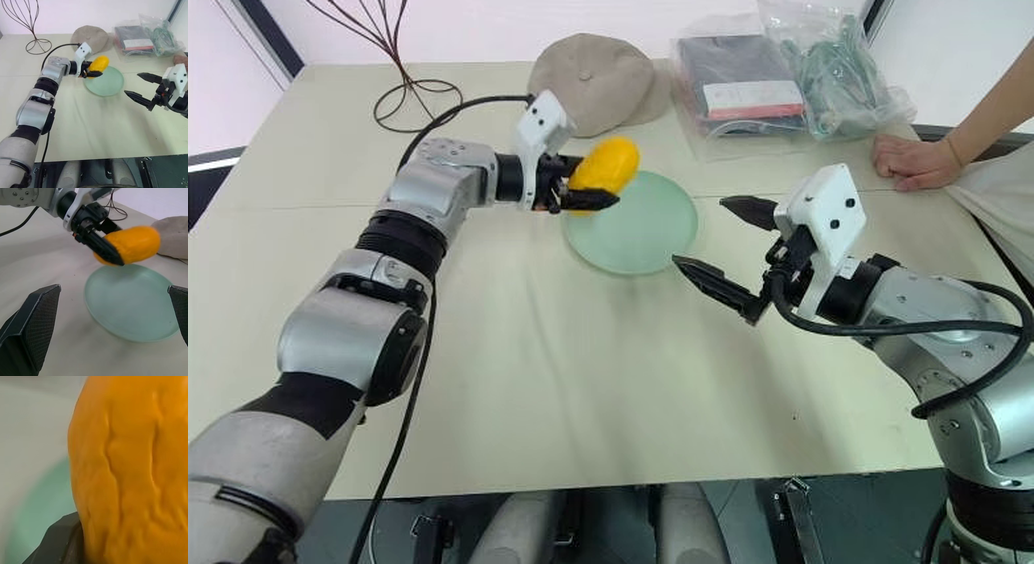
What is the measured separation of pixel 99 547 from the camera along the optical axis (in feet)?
0.227

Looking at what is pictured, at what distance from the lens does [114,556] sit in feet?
0.215

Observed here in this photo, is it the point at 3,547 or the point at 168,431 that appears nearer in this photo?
the point at 168,431

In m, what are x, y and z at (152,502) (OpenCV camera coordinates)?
(0.012, 0.007, 0.062)

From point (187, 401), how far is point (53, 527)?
0.046 m

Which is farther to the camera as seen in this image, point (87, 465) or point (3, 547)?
point (3, 547)

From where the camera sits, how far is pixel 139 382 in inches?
2.71

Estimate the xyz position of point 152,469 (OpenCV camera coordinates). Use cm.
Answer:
(1.2, 0.0, 6.3)

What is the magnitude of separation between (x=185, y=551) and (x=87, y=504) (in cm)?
2.6

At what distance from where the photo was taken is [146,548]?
61 millimetres

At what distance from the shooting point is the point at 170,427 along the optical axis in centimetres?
6.3

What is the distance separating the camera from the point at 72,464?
8.2 centimetres

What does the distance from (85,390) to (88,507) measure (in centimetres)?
3.2

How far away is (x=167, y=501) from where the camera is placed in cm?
6.1

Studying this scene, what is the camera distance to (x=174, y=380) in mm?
65

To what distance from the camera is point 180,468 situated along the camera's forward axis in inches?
2.39

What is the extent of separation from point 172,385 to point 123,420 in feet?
0.043

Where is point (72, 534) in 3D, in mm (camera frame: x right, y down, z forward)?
(-5, 16, 77)

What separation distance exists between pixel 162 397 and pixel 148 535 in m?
0.029

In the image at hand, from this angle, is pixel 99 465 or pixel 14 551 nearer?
pixel 99 465
